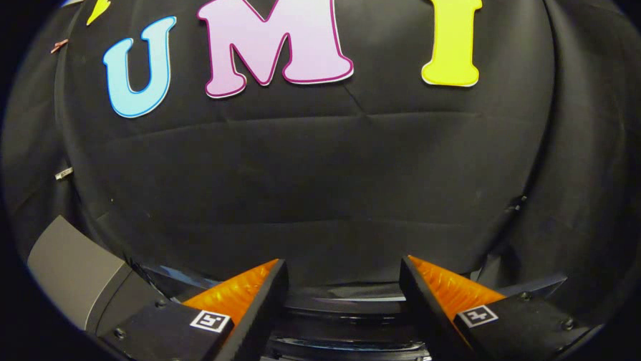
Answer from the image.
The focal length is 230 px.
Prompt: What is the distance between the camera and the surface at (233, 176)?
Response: 60.2cm.

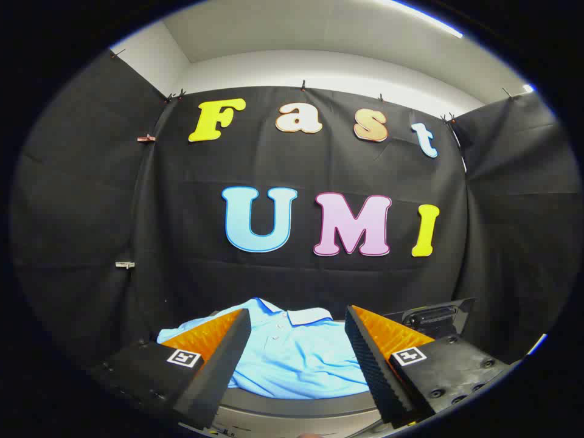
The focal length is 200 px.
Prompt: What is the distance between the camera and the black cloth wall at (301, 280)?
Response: 82.0cm.

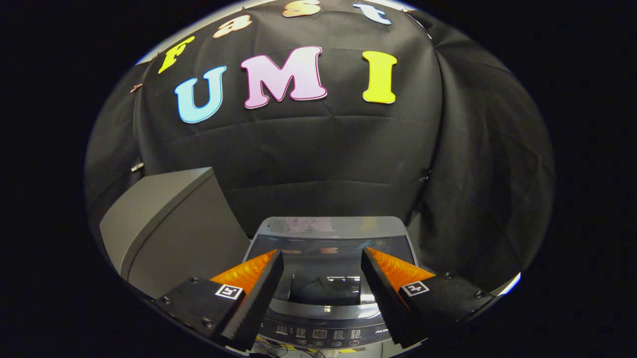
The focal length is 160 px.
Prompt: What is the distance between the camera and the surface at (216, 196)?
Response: 28.1cm.

